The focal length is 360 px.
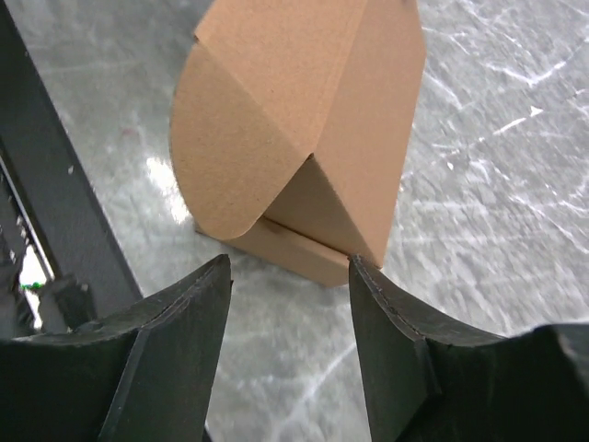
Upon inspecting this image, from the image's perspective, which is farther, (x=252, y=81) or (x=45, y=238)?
(x=45, y=238)

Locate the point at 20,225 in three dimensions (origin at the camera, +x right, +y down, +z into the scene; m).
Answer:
(-0.139, 0.003, 0.177)

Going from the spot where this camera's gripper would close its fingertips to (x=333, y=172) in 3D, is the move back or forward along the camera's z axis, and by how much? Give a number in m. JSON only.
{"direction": "back", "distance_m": 0.018}

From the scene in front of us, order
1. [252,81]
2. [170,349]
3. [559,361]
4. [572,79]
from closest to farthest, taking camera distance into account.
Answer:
[559,361]
[170,349]
[252,81]
[572,79]

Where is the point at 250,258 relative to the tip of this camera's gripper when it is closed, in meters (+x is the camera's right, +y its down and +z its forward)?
(-0.025, 0.005, 0.067)

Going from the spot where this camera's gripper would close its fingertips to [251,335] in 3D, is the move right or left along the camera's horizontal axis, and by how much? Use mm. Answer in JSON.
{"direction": "left", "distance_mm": 23}

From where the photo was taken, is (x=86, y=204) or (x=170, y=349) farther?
(x=86, y=204)

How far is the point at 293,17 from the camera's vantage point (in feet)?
0.40

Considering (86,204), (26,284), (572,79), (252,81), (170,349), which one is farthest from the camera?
(572,79)

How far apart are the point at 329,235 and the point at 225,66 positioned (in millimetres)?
87

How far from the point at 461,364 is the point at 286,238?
0.13 m

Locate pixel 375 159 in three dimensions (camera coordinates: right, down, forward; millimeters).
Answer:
(33, -27, 163)

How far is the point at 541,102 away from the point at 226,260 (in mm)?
412

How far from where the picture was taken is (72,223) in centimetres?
18.7

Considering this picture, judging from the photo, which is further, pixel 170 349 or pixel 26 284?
pixel 26 284

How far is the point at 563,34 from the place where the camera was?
0.47 meters

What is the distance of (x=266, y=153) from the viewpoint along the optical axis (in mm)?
114

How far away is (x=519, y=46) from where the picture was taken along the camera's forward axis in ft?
1.36

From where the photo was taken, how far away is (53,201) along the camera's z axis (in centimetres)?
18.7

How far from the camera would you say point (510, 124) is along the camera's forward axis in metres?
0.36

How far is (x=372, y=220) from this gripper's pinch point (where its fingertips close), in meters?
0.04

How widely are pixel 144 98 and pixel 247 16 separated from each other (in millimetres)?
139

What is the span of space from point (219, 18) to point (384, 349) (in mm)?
101

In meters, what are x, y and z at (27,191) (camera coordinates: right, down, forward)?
(-0.141, -0.014, 0.183)

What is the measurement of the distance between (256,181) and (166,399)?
0.213 ft

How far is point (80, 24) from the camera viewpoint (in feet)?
0.73

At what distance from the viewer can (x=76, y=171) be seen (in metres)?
0.20
